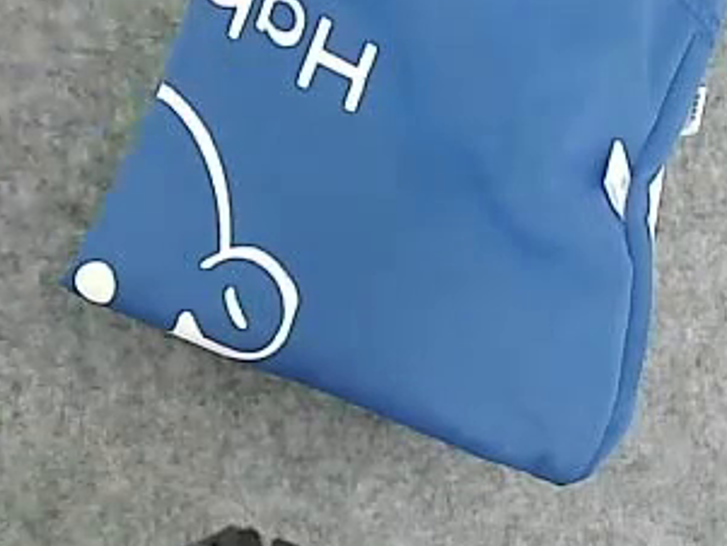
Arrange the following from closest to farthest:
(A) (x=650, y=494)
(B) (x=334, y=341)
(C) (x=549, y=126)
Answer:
(B) (x=334, y=341), (C) (x=549, y=126), (A) (x=650, y=494)

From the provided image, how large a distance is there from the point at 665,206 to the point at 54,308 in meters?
0.202

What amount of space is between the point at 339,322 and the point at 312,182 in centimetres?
3.5

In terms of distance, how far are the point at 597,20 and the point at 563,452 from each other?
11.5cm

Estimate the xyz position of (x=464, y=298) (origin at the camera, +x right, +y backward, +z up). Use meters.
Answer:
(0.026, -0.277, -0.007)

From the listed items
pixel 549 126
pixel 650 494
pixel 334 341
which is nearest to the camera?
pixel 334 341

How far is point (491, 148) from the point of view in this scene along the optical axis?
287 mm

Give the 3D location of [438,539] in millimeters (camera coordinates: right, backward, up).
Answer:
(22, -310, -77)

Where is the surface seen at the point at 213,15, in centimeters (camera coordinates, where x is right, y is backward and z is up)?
(-3.6, -26.6, 6.0)

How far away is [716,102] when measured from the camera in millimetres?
381

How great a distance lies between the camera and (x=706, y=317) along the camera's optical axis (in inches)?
14.38

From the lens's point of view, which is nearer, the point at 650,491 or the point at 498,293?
the point at 498,293

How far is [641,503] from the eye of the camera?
342 millimetres

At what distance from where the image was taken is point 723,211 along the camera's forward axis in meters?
0.375

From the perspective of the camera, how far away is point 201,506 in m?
0.283

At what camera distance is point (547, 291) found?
0.929ft

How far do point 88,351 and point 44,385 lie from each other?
0.014m

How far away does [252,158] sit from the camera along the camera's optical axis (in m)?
0.266

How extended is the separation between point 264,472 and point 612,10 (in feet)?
0.507

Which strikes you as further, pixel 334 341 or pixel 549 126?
pixel 549 126

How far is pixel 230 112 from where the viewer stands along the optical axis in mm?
265

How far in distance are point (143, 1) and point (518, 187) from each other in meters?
0.111
